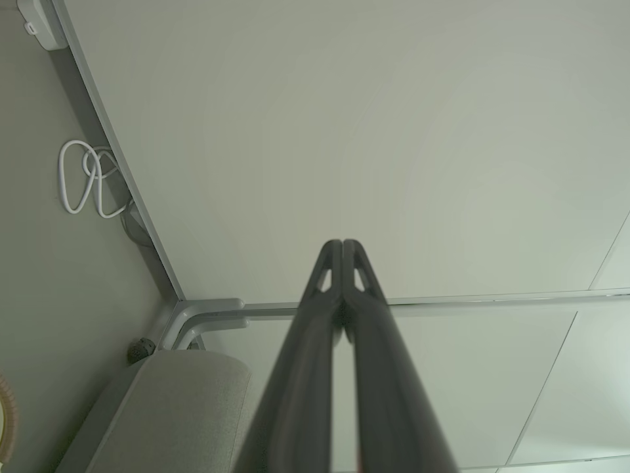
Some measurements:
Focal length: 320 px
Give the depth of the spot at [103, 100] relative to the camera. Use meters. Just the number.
0.666
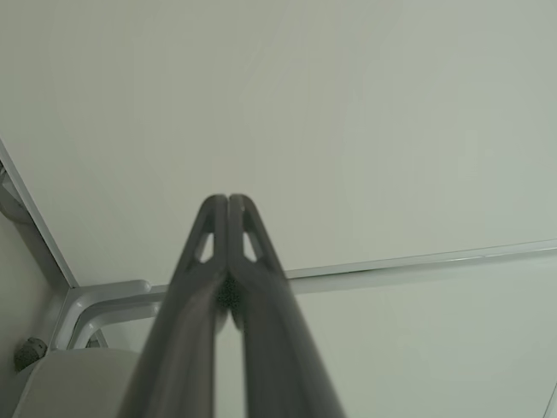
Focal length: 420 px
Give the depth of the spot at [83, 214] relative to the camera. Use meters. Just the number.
0.826
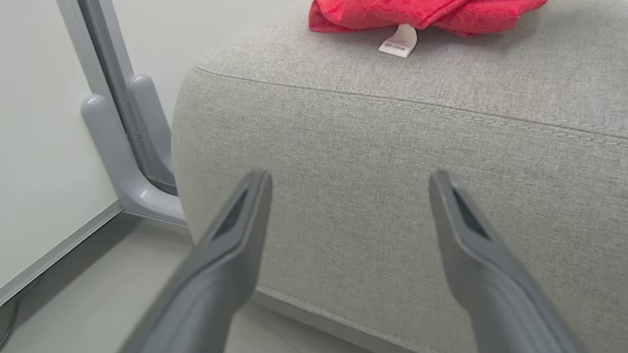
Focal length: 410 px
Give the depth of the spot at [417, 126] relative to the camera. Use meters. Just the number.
0.270
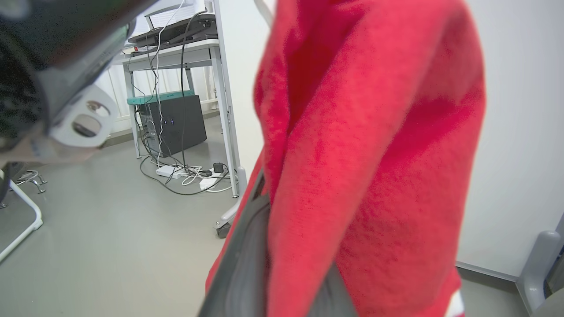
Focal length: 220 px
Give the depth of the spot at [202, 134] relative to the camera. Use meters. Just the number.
2.371
